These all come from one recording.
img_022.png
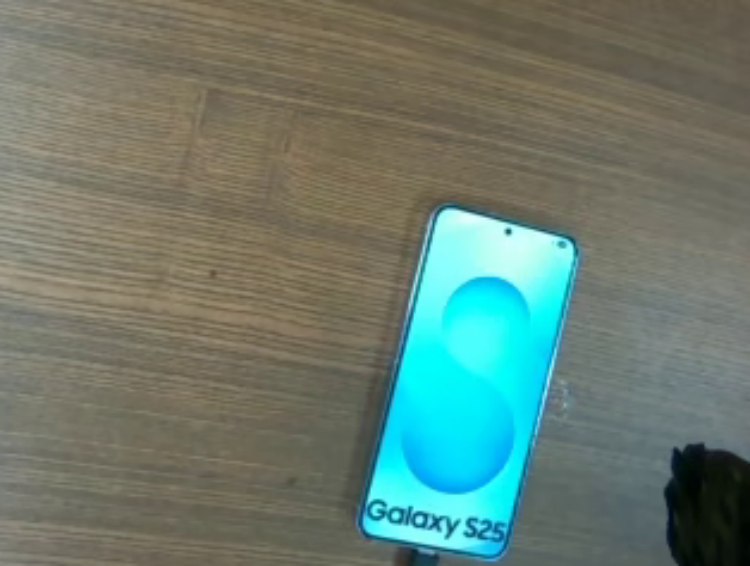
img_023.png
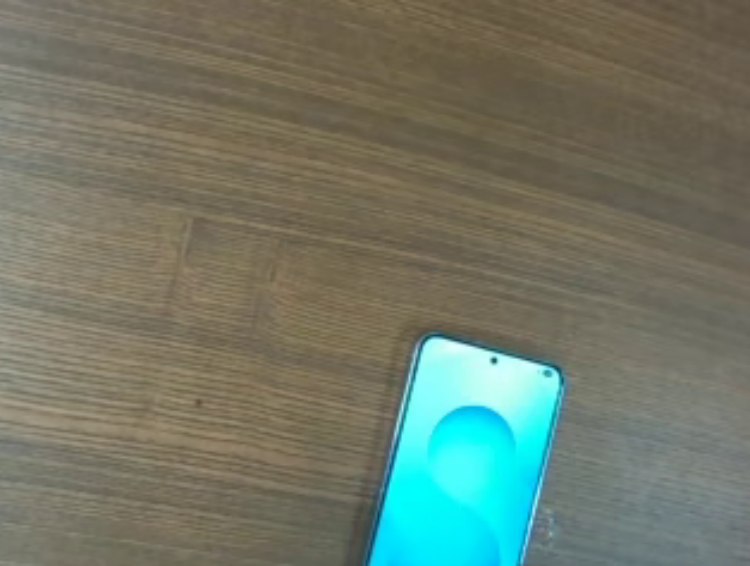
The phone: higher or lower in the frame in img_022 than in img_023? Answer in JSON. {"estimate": "higher"}
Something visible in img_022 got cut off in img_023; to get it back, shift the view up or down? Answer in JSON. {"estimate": "down"}
